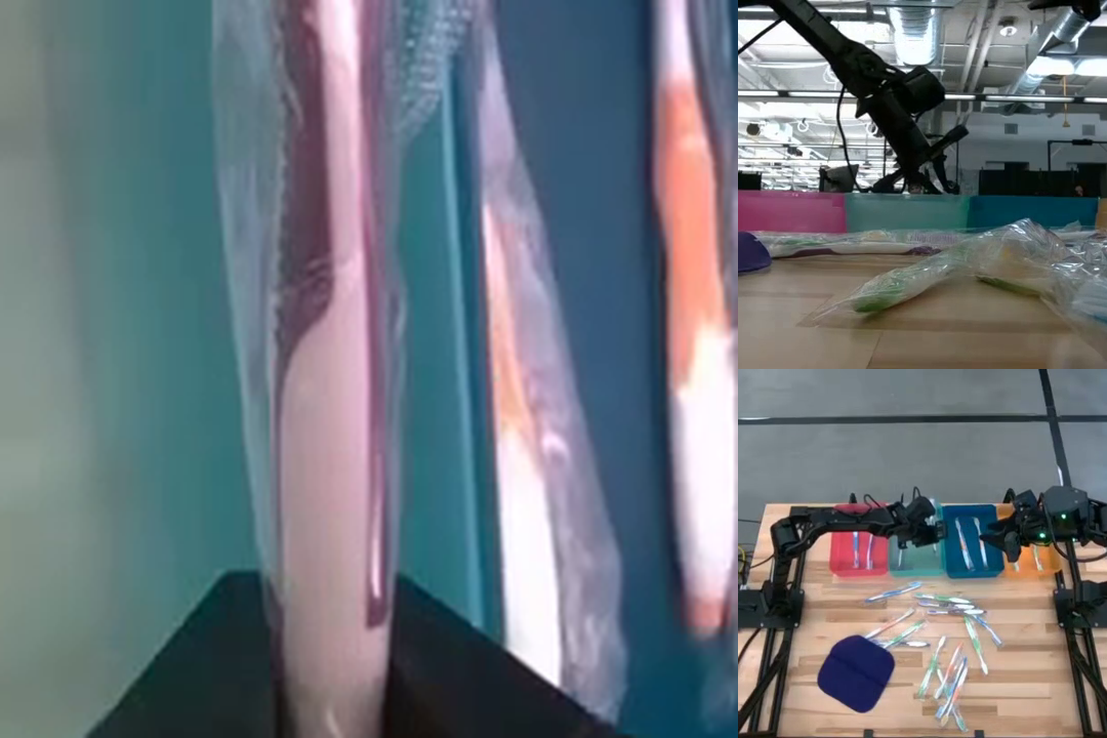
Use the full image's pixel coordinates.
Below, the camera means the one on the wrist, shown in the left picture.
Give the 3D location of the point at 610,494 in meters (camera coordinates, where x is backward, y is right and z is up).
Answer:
(-0.242, 0.048, -0.026)

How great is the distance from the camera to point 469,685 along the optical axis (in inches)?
3.15

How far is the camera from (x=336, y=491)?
79mm

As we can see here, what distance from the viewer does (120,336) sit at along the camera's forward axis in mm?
163

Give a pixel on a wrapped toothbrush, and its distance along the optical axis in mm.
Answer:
(318, 304), 75 mm

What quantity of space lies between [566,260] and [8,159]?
115mm

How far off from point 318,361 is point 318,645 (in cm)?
2.1

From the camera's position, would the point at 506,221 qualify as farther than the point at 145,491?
Yes

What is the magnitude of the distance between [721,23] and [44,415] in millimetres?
168

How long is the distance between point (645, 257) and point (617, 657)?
0.264ft

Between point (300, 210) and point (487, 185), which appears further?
point (487, 185)

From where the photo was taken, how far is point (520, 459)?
21.0 centimetres

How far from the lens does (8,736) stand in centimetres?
15.4

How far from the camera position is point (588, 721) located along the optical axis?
76 mm

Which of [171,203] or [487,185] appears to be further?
[487,185]

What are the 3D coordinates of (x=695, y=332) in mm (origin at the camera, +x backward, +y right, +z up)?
(-249, 66, 7)

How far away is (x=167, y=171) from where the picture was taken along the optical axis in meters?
0.166

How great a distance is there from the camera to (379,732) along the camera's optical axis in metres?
0.084
